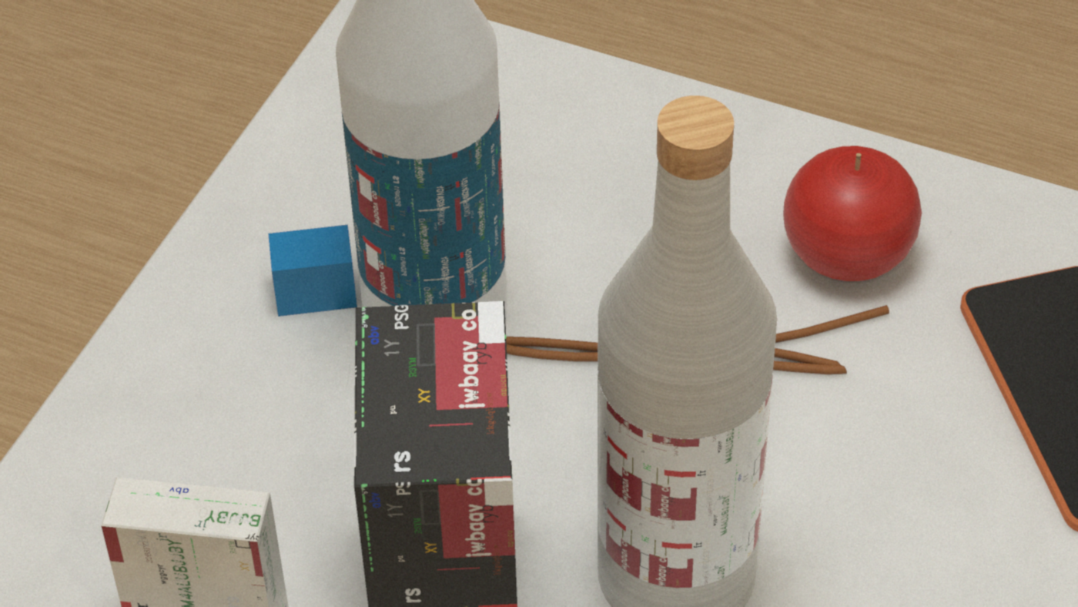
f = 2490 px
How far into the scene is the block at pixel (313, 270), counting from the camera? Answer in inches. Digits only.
50.6

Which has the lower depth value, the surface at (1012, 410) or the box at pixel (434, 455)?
box at pixel (434, 455)

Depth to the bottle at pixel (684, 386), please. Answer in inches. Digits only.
40.7

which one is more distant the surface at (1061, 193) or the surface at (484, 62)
surface at (1061, 193)

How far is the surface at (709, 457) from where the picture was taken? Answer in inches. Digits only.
42.1

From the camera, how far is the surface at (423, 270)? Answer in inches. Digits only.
48.5

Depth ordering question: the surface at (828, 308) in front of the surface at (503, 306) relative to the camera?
No.

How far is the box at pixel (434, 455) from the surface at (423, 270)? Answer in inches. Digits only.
8.0

